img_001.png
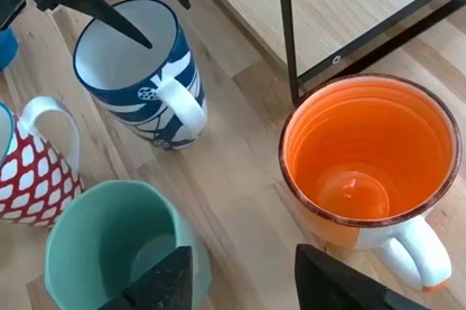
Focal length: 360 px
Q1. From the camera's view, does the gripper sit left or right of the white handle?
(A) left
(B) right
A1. (A)

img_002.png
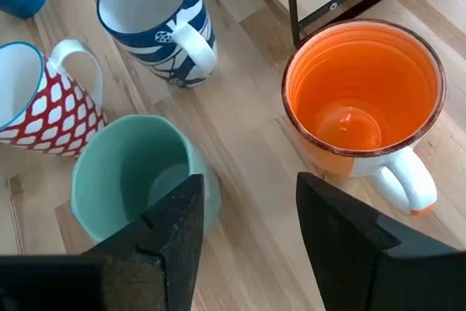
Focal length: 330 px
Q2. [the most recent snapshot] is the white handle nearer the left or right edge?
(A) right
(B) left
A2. (A)

